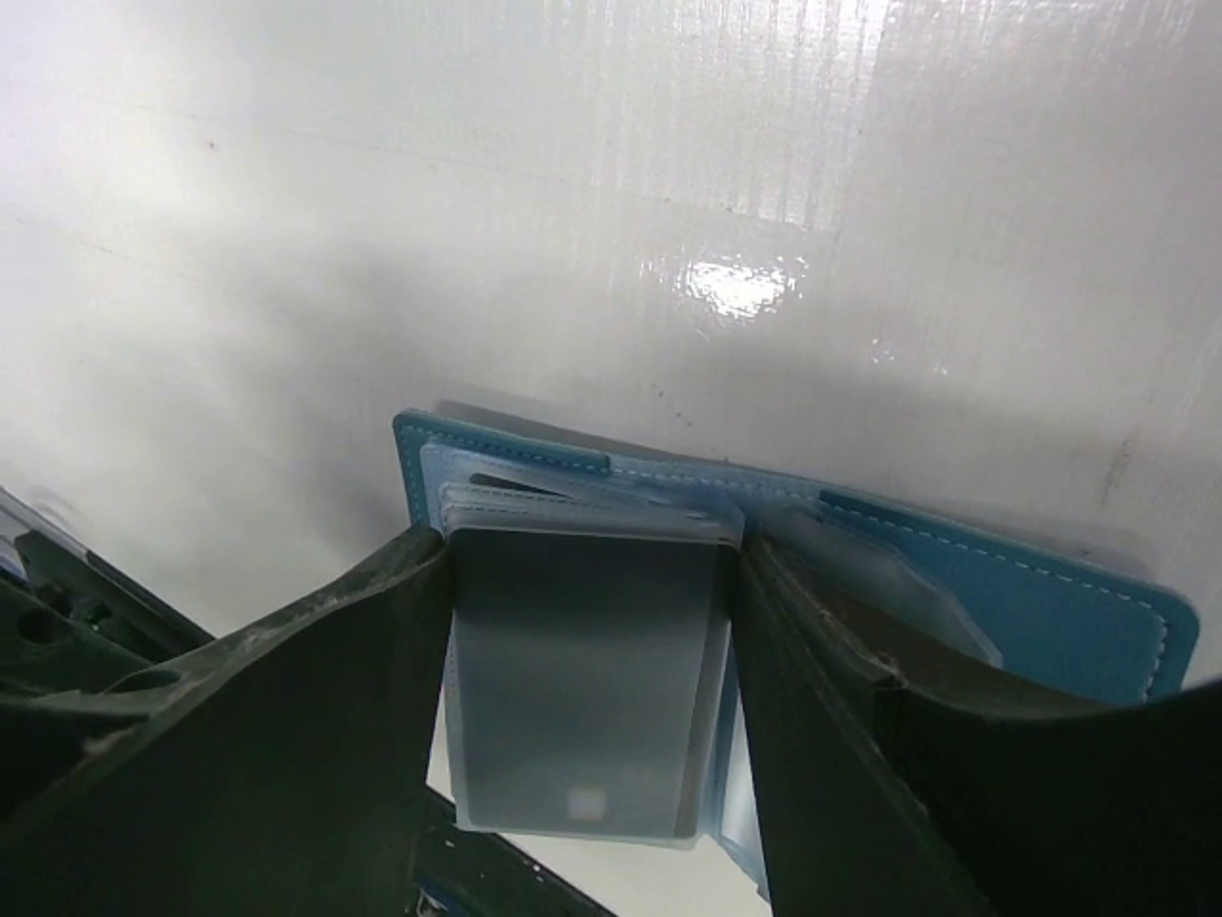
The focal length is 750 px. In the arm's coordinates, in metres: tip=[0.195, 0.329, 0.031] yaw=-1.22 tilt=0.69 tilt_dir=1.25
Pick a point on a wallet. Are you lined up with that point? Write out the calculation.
Wallet: at (592, 682)
Where the gripper would land if lowered straight down: (602, 544)
Offset right in the image: about 0.005 m
Offset up in the image: about -0.025 m
Image right, in the arm's axes = (cos(yaw), sin(yaw)) = (cos(-1.22), sin(-1.22)) = (0.344, -0.939)
Image up, in the arm's axes = (-sin(yaw), cos(yaw)) = (0.939, 0.344)
Move = offset right * image right + offset up * image up = 0.005 * (0.344, -0.939) + (-0.025) * (0.939, 0.344) = (-0.022, -0.013) m
Goal = tip + move = (0.195, 0.329) + (-0.022, -0.013) = (0.173, 0.316) m
Distance to move = sqrt((-0.022)^2 + (-0.013)^2) = 0.026 m
Lined up (within 0.02 m)? 0.026 >= 0.02, so no
